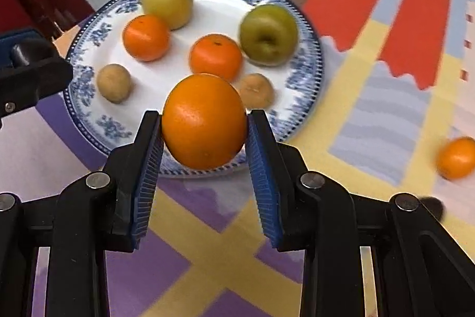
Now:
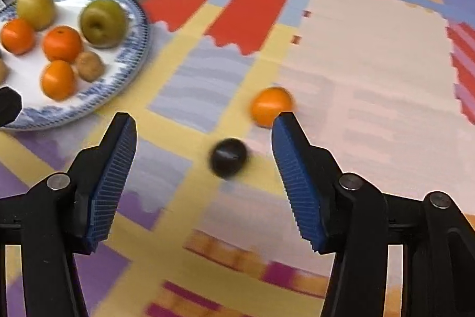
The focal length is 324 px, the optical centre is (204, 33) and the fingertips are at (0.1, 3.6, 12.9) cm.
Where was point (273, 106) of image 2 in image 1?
[467, 160]
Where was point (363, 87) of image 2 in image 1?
out of view
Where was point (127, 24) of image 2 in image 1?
[297, 39]
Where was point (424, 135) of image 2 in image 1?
out of view
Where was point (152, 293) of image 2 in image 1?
out of view
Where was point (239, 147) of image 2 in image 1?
[437, 207]
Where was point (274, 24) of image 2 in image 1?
[442, 54]
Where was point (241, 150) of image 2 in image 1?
[438, 210]
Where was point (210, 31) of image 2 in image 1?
[382, 56]
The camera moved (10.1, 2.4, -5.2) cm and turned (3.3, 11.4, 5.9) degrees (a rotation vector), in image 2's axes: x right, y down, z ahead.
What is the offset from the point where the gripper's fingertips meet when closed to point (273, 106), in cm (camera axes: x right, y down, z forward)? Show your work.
Match in image 1: (467, 160)
Lens distortion: too large to triangulate
Depth by eye ~ 23.2 cm
Right of the camera ~ 5.2 cm
Down from the camera ~ 5.4 cm
Offset = (right, down, depth) - fingertips = (5.2, 5.4, 23.2) - (0.1, 3.6, 12.9) = (5.1, 1.8, 10.3) cm
If I closed now, would that point be between the fingertips? no
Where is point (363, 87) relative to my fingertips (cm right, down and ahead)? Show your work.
Match in image 1: out of view, so can't triangulate
Depth by eye ~ 27.0 cm
Right of the camera ~ 14.7 cm
Down from the camera ~ 5.0 cm
Offset = (right, down, depth) - fingertips = (14.7, 5.0, 27.0) - (0.1, 3.6, 12.9) = (14.6, 1.4, 14.1) cm
If I closed now, would that point be between the fingertips? no
